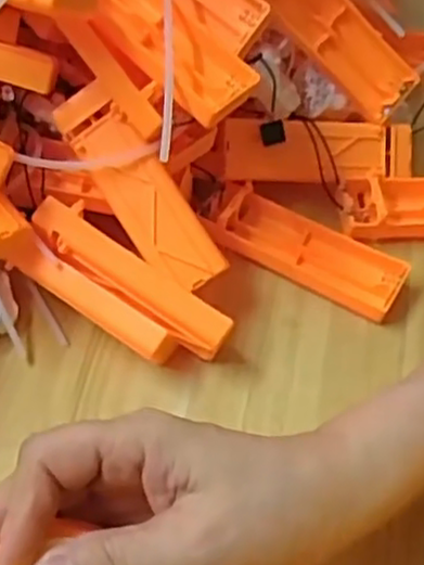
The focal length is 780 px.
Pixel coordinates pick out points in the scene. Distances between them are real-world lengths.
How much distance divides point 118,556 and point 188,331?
0.13 meters

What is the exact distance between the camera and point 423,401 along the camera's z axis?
11.54 inches

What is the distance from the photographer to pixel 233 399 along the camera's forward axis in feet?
1.23

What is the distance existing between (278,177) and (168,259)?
0.10 m

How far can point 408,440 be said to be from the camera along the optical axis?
0.926ft

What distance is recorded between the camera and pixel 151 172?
0.37 meters

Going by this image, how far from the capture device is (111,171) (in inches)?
14.49

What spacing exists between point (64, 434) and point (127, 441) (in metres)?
0.02

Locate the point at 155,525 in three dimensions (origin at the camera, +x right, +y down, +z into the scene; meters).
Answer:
(-0.019, 0.081, 0.257)

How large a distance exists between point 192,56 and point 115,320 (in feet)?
0.41

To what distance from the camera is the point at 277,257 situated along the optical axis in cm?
41.7

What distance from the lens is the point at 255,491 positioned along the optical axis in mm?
257

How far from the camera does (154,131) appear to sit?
1.178ft

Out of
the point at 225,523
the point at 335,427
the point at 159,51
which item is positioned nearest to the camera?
the point at 225,523

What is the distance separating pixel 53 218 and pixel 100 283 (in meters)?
0.04

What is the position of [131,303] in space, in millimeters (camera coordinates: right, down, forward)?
(-38, 10, 366)

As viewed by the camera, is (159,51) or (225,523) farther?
(159,51)

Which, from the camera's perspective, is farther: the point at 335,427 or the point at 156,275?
the point at 156,275

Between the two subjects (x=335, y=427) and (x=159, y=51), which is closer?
(x=335, y=427)

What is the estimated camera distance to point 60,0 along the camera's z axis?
0.32 metres

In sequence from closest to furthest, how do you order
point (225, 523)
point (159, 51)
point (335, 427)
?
point (225, 523)
point (335, 427)
point (159, 51)

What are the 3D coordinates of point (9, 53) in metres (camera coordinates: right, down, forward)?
(-0.096, -0.108, 0.363)

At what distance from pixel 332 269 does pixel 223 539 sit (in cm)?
19.9
